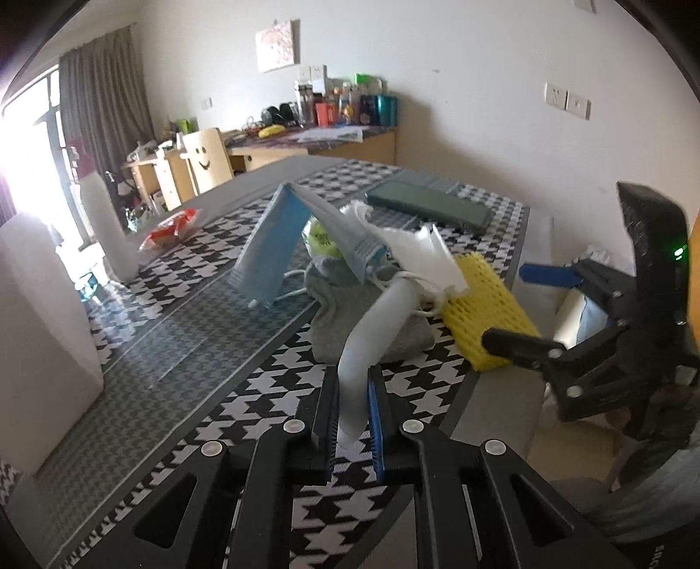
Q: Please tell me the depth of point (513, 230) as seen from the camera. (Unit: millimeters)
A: 299 millimeters
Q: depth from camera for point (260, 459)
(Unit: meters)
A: 0.060 meters
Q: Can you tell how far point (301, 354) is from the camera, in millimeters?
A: 177 millimeters
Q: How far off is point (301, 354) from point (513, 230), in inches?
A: 12.0 inches
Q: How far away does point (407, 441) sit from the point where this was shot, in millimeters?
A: 73 millimeters
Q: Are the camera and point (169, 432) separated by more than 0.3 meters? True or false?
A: false
